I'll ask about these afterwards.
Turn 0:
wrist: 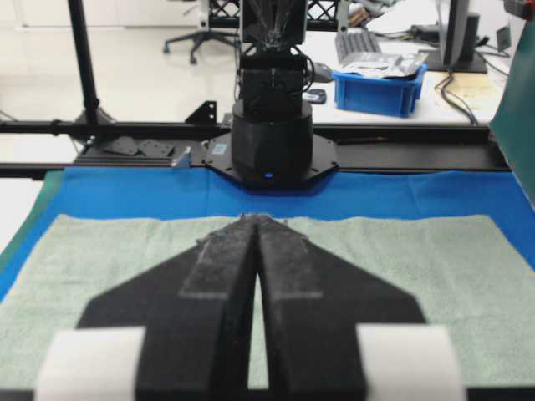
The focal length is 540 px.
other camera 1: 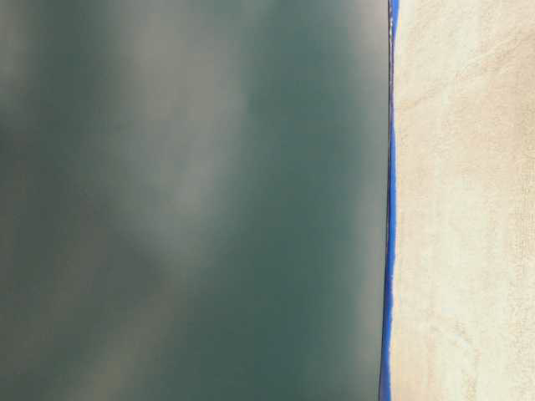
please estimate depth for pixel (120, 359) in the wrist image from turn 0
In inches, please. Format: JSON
{"estimate_in": 3.0}
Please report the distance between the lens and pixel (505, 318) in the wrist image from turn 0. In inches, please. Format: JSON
{"estimate_in": 17.9}
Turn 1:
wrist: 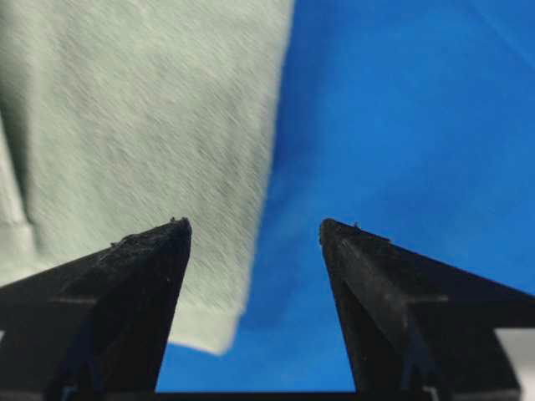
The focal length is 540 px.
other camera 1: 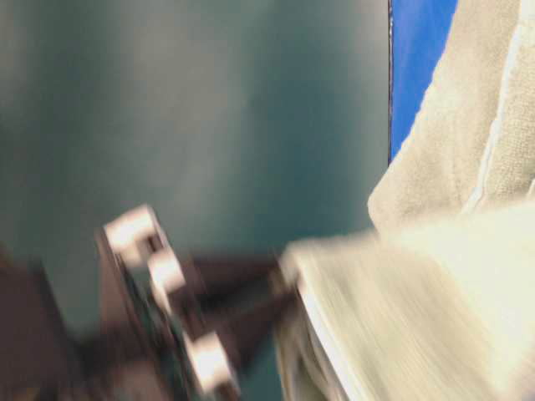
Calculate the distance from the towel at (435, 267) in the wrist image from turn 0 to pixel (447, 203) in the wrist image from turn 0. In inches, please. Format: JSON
{"estimate_in": 5.0}
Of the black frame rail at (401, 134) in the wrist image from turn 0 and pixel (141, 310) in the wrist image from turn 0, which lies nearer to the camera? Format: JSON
{"estimate": "pixel (141, 310) in the wrist image from turn 0"}
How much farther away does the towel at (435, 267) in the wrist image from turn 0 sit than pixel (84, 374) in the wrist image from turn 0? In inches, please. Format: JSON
{"estimate_in": 17.3}
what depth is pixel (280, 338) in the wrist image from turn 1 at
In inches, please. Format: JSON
{"estimate_in": 11.3}
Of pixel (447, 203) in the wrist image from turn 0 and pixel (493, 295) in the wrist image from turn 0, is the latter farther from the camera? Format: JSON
{"estimate": false}
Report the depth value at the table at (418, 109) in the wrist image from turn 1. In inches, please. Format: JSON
{"estimate_in": 11.3}
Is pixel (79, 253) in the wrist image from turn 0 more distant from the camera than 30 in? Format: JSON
{"estimate": false}
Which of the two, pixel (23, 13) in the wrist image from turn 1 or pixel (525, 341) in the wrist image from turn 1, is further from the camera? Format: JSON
{"estimate": "pixel (23, 13) in the wrist image from turn 1"}
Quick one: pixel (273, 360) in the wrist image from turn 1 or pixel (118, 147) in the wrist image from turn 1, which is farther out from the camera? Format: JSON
{"estimate": "pixel (273, 360) in the wrist image from turn 1"}
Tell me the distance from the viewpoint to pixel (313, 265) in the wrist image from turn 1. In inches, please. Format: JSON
{"estimate_in": 11.3}
